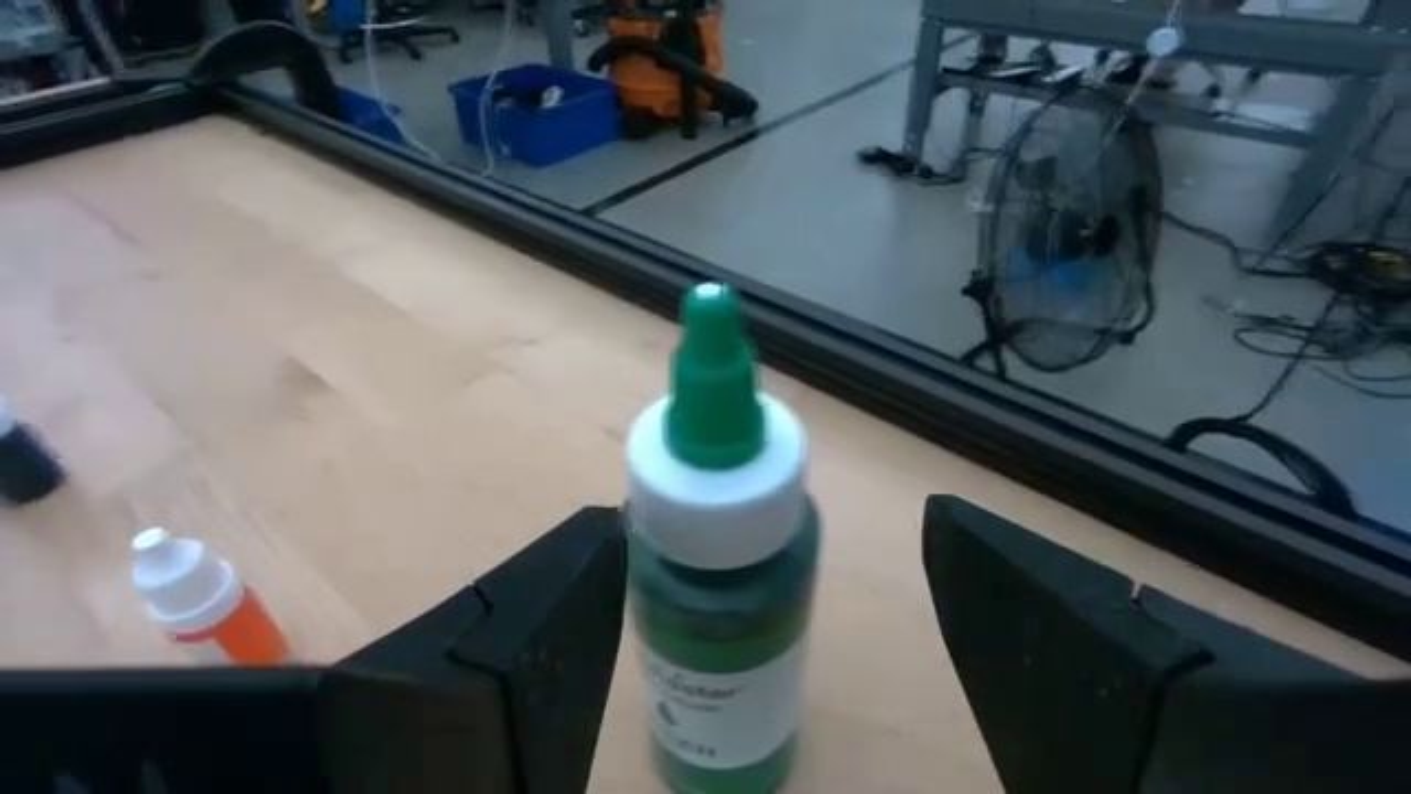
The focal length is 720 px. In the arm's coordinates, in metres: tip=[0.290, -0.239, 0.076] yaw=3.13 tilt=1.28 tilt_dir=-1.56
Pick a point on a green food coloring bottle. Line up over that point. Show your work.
Green food coloring bottle: at (711, 594)
Going straight down, the gripper lands at: (780, 524)
Error right in the image ≈ -0.011 m
Error up in the image ≈ -0.005 m
Image right, in the arm's axes = (cos(yaw), sin(yaw)) = (cos(3.13), sin(3.13)) = (-1.000, 0.012)
Image up, in the arm's axes = (-sin(yaw), cos(yaw)) = (-0.012, -1.000)
Move = error right × image right + error up × image up = -0.011 × (-1.000, 0.012) + (-0.005) × (-0.012, -1.000) = (0.011, 0.005) m
Goal = tip + move = (0.290, -0.239) + (0.011, 0.005) = (0.301, -0.234) m
Length of the move = √(0.011² + 0.005²) = 0.012 m
Lined up already (within 0.02 m)? 0.012 < 0.02, so yes
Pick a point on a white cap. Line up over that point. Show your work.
White cap: at (201, 601)
Going straight down, the gripper lands at: (780, 524)
Error right in the image ≈ -0.131 m
Error up in the image ≈ 0.026 m (measured parallel to the ground, though from here the point appears below the landing spot)
Image right, in the arm's axes = (cos(yaw), sin(yaw)) = (cos(3.13), sin(3.13)) = (-1.000, 0.012)
Image up, in the arm's axes = (-sin(yaw), cos(yaw)) = (-0.012, -1.000)
Move = error right × image right + error up × image up = -0.131 × (-1.000, 0.012) + 0.026 × (-0.012, -1.000) = (0.131, -0.028) m
Goal = tip + move = (0.290, -0.239) + (0.131, -0.028) = (0.421, -0.267) m
Length of the move = √(0.131² + (-0.028)²) = 0.134 m
Lined up already (within 0.02 m)? 0.134 ≥ 0.02, so no
